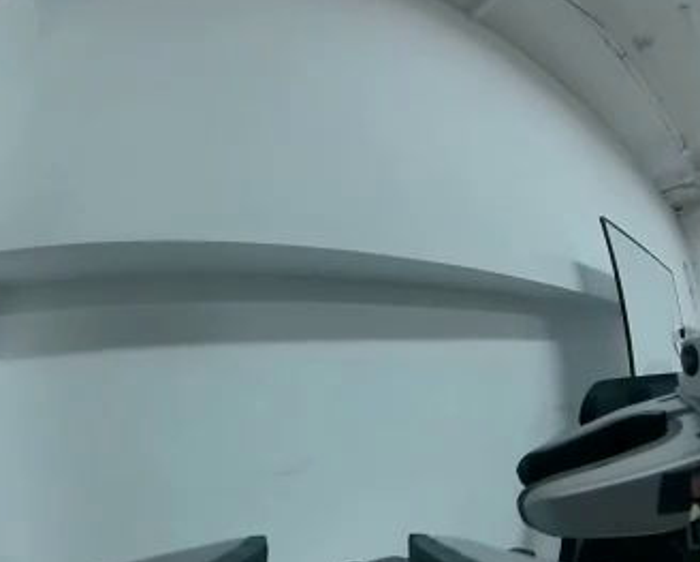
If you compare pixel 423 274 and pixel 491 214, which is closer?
pixel 423 274

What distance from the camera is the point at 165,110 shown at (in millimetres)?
588

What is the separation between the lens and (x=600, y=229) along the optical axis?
1.39 meters

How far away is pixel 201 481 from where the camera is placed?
497mm

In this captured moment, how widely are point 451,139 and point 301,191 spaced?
56.8cm

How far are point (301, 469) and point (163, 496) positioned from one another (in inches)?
11.34

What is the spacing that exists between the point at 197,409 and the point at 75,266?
35.3 cm

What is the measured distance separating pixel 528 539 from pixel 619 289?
0.91 meters

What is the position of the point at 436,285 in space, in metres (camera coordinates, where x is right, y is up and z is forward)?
(0.241, -0.006, 0.907)

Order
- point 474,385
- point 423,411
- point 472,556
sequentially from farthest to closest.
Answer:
point 474,385 → point 423,411 → point 472,556

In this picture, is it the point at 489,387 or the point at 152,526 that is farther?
the point at 489,387

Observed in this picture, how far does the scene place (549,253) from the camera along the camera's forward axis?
3.374 feet

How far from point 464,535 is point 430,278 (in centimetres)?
72.7

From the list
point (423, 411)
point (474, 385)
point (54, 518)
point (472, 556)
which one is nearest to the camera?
point (472, 556)

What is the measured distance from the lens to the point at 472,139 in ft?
3.40

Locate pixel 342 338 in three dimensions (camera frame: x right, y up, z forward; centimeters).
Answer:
(-1.7, -13.2, 74.5)

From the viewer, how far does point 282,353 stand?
0.67 meters

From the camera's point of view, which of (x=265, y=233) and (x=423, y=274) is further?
(x=423, y=274)

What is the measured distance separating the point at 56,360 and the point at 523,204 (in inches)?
52.21

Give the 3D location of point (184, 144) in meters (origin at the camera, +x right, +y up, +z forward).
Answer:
(-0.300, 0.269, 0.577)

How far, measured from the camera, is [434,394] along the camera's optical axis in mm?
803

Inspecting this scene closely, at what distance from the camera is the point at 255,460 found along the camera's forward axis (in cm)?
55.7

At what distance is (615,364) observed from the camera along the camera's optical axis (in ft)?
4.57
